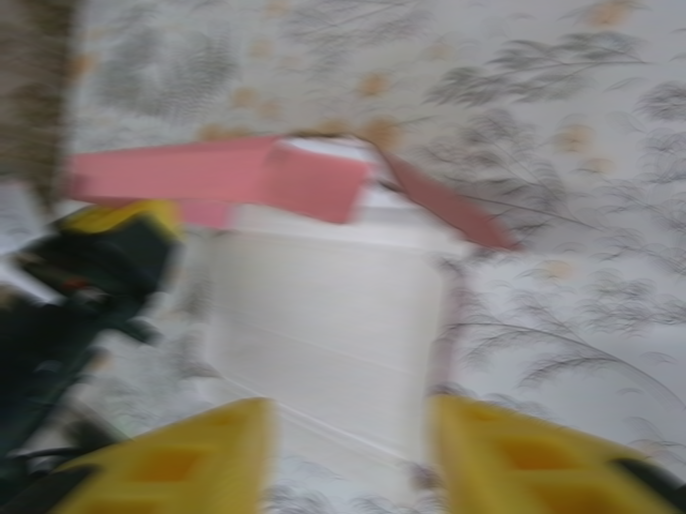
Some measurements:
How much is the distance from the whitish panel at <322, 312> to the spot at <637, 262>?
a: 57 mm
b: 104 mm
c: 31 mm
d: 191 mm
d

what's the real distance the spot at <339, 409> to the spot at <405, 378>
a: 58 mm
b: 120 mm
a

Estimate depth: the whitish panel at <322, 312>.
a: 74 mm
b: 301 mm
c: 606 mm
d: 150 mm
b

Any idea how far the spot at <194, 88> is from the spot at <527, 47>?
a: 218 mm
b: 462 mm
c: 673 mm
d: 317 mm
d

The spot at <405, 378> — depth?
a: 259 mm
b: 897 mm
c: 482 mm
a

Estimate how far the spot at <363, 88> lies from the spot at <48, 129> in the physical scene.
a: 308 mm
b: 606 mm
b

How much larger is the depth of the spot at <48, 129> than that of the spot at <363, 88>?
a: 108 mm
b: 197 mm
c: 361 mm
c

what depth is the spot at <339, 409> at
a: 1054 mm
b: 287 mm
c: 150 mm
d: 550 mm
b

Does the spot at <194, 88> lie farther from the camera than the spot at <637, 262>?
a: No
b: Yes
b

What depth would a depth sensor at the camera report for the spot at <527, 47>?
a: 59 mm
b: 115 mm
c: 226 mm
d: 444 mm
c

